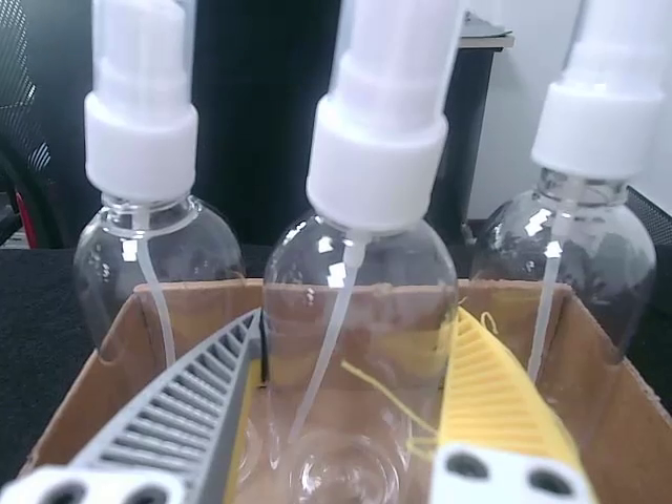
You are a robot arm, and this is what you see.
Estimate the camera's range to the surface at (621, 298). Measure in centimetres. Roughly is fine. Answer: 11 centimetres
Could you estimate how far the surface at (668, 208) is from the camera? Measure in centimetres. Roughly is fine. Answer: 105 centimetres
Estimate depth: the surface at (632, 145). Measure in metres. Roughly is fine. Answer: 0.09 metres
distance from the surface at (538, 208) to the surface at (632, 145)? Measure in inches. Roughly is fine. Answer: 1 inch
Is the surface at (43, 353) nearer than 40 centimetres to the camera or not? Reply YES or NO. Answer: YES
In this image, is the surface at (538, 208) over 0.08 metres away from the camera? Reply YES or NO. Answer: YES
